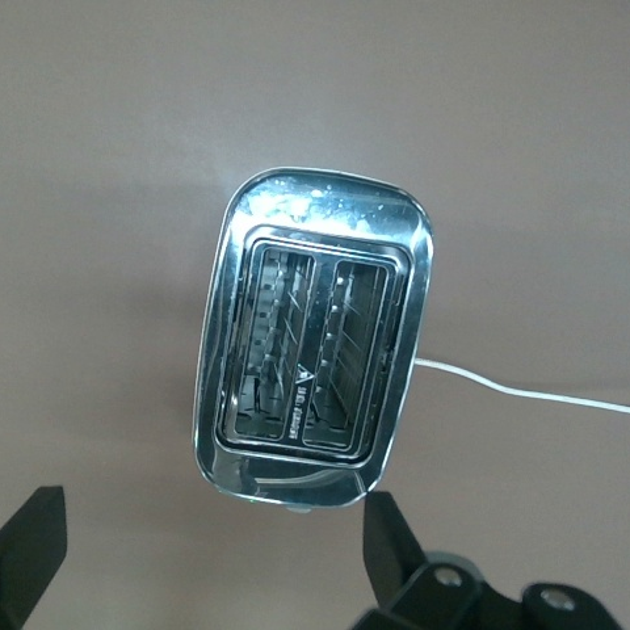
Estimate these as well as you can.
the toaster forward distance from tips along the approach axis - 8.1 inches
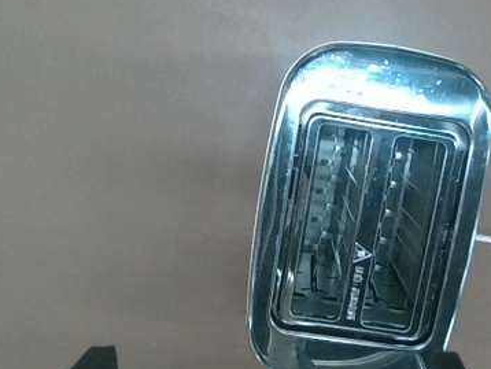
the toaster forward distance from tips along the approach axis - 8.2 inches
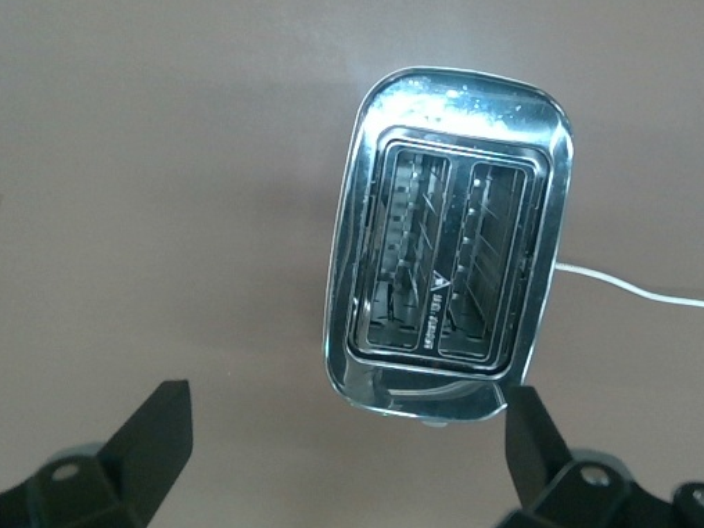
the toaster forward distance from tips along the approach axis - 8.2 inches
